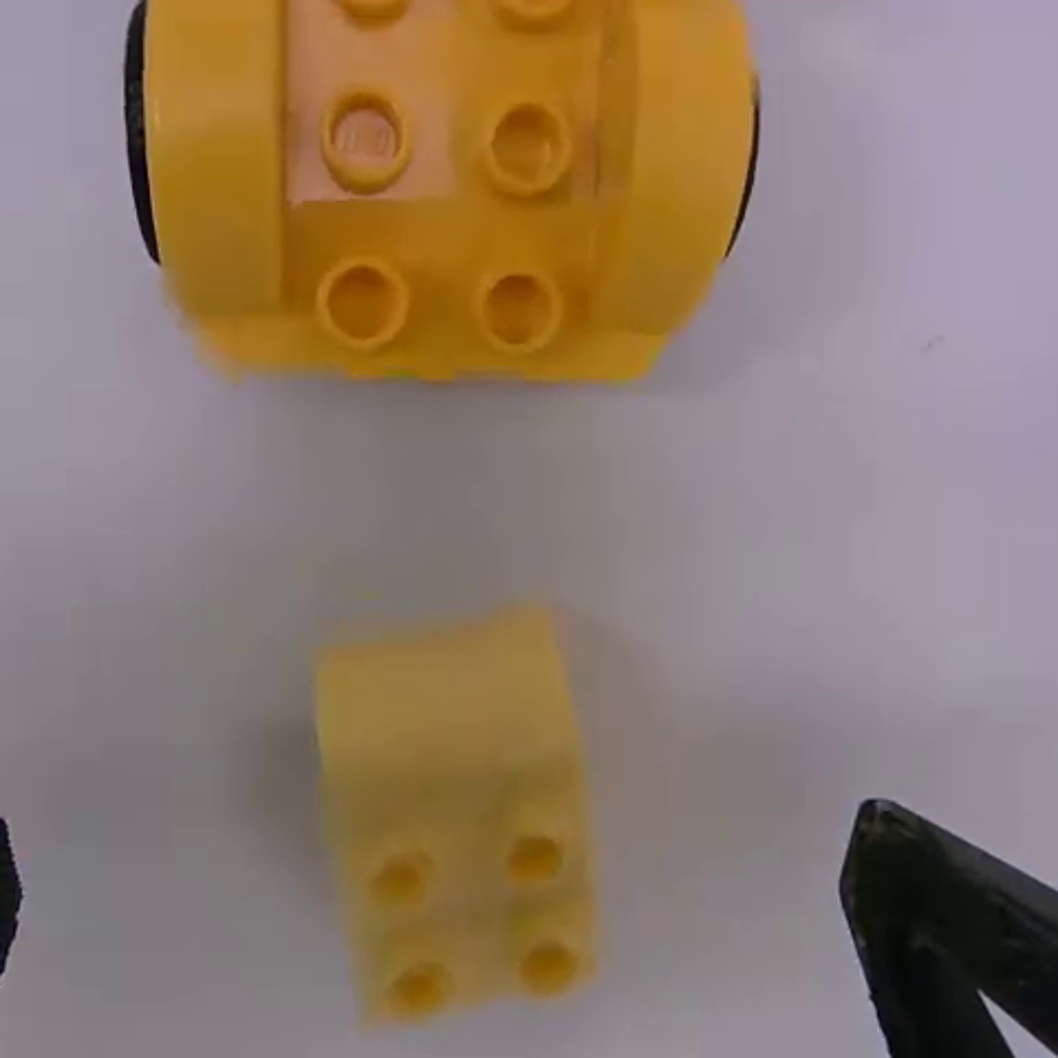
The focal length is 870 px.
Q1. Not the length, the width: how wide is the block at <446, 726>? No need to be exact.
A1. approximately 3 cm

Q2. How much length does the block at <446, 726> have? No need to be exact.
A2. approximately 5 cm

